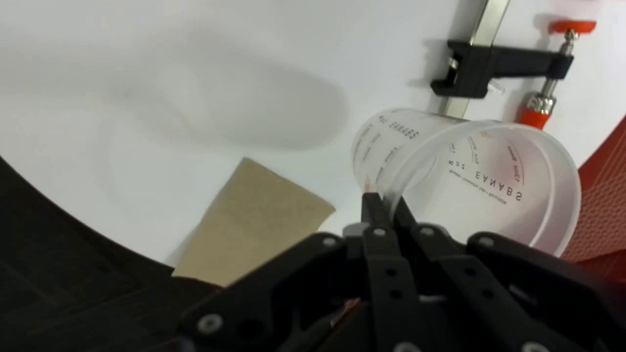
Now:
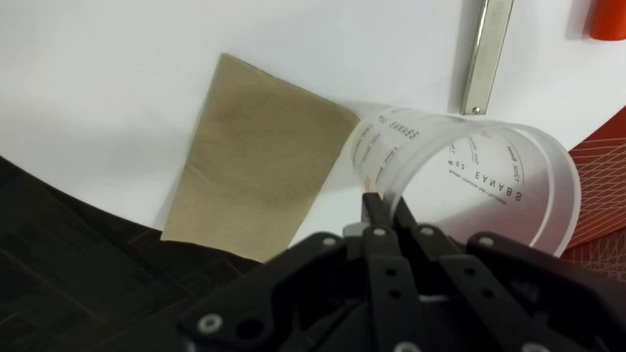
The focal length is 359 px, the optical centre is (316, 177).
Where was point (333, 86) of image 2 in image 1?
[319, 185]
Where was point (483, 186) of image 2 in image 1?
moved
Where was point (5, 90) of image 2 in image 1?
[72, 160]
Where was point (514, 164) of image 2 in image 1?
moved
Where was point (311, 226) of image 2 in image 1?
hidden
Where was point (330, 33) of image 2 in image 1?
[322, 154]
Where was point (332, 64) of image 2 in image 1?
[320, 172]
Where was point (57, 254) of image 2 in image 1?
[17, 236]
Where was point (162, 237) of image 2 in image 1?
[173, 273]
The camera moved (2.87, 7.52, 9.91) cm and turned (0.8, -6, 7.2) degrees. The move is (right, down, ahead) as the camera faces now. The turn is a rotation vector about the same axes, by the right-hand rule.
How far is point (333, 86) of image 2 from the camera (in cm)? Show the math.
In image 1: (319, 185)
Lens distortion: small
Corrected for the turn = (319, 185) rotated by (-0.8, 6, -7.2) degrees = (358, 187)
Disparity in y = 187 - 86 = 101 px
Pixels from centre = 187 - 177 = 10 px
Depth = (focal length * move down - pixels from centre * move ahead) / disparity = (359 * 7.52 - 10 * 9.91) / 101 = (2699.68 - 99.1) / 101 = 2600.58 / 101 = 25.7 cm
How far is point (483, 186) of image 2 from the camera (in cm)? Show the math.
In image 1: it moved, so can't triangulate
Estimated depth: about 20.4 cm
